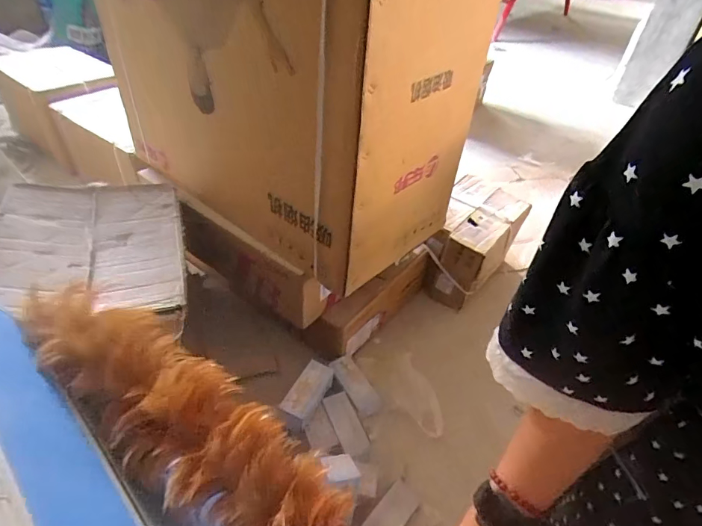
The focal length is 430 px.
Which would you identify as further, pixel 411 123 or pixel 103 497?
pixel 411 123

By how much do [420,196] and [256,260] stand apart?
494 millimetres

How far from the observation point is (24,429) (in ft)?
1.317

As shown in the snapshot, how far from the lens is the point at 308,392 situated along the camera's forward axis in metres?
1.203

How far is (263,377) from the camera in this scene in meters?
1.388

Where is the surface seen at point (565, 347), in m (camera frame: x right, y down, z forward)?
(0.164, 0.065, 0.329)

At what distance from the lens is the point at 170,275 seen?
1050 millimetres

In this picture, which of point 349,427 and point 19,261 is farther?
point 349,427

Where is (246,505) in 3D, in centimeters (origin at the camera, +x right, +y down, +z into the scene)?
(-10.6, 24.6, 43.6)

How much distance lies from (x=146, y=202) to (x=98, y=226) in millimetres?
134

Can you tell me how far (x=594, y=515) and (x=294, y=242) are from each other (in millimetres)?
786

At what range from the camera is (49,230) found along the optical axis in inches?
40.74

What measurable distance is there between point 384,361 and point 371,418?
229 mm

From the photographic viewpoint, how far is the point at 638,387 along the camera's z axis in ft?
1.064

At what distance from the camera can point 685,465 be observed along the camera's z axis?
1.412ft

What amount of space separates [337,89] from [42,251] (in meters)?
0.791

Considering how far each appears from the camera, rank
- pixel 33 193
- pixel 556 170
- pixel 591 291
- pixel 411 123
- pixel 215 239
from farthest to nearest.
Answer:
pixel 556 170, pixel 215 239, pixel 33 193, pixel 411 123, pixel 591 291

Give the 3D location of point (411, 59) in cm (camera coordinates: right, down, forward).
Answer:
(10.3, -34.9, 73.7)

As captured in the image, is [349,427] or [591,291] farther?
[349,427]

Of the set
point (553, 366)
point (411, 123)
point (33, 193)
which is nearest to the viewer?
point (553, 366)

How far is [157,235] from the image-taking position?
44.88 inches

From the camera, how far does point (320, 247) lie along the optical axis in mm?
1002

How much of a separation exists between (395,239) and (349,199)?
208 mm
